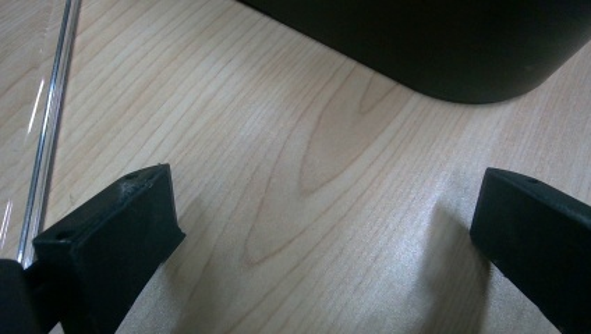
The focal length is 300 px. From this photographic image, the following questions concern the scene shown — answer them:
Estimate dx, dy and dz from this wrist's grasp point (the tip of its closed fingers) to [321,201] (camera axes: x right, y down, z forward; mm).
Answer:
(-1, 4, -14)

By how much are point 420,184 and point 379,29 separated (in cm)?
5.5

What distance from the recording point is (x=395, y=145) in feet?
0.35

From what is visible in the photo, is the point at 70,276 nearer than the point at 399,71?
Yes

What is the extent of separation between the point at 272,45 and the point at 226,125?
43 mm

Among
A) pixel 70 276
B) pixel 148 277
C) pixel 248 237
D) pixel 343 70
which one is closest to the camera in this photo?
pixel 70 276

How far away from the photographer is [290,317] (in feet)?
0.28

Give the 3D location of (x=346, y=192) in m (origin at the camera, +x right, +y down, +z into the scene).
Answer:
(0.017, 0.008, 0.101)

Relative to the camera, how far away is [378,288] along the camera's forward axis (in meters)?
0.09

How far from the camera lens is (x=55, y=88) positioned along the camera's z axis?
118 mm

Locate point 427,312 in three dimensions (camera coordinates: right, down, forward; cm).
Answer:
(3.8, 4.2, 8.6)

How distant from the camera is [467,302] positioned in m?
0.09

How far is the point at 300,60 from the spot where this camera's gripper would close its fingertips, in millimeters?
53

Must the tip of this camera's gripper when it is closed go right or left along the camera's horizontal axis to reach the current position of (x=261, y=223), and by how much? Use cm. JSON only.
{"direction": "left", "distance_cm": 2.0}

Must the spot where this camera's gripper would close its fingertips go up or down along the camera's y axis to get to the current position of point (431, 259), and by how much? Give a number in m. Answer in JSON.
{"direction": "down", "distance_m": 0.021}

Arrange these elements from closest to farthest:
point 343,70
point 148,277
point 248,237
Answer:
point 148,277
point 248,237
point 343,70

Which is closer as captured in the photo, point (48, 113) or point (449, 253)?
point (449, 253)

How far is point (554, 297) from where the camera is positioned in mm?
61

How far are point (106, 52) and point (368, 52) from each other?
10.8 cm

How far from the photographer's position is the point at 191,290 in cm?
8.8

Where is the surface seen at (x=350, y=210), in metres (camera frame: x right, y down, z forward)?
(0.018, 0.014, 0.098)

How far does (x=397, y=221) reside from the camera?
9.7cm

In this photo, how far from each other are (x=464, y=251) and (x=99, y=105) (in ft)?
0.46

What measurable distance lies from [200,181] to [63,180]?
0.153 ft

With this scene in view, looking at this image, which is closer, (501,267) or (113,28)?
(501,267)

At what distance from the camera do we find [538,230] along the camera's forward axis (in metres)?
0.06

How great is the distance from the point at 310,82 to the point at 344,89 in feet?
0.05
